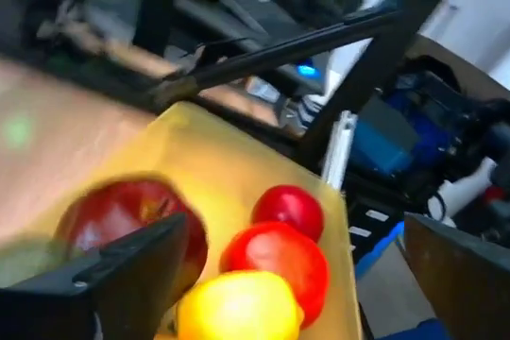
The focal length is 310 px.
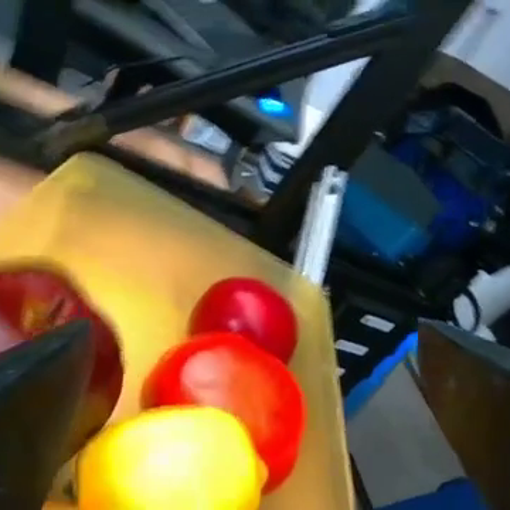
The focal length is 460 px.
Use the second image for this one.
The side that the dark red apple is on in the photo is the left.
